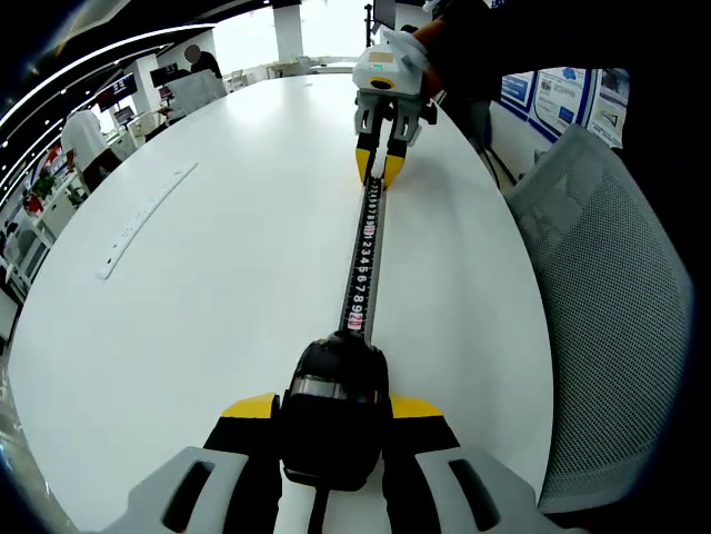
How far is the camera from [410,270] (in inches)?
8.79

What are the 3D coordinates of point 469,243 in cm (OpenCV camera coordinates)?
(14.7, -4.6, 24.5)

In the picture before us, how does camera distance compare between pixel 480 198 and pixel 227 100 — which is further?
pixel 227 100

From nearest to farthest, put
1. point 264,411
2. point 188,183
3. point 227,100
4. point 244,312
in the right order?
1. point 264,411
2. point 244,312
3. point 188,183
4. point 227,100

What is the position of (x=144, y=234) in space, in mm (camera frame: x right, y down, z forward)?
(-313, -77, 271)

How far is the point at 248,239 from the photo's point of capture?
24.9 centimetres

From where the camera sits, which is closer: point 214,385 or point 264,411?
point 264,411

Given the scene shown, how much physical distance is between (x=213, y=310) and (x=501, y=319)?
277 millimetres

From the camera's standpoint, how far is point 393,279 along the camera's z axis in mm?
218

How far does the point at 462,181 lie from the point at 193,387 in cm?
43.7

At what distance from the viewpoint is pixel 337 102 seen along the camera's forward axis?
0.595 meters

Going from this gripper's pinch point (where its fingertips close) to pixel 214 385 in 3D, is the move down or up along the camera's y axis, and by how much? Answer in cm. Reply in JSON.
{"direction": "down", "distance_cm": 2.6}

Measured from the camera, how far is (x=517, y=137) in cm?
159.9

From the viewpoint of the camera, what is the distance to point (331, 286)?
0.214m

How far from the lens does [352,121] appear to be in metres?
0.468

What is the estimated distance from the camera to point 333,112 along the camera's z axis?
52.0 centimetres

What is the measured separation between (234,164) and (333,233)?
27.1 cm

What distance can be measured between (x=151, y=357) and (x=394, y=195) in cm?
34.2

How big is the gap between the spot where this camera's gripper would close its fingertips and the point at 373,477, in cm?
8.2

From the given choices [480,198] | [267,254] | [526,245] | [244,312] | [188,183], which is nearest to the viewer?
[244,312]

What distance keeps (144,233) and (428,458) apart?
0.427 metres

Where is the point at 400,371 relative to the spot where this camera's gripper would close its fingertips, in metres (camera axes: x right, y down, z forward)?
(0.041, 0.010, 0.056)

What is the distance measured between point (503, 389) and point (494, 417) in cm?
2.6

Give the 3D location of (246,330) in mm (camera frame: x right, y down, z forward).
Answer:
(-84, 41, 190)

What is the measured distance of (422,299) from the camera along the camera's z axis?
205 mm

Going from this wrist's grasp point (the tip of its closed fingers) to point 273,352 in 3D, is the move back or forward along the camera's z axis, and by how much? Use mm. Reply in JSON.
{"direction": "forward", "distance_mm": 65}

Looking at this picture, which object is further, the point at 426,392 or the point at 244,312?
the point at 244,312
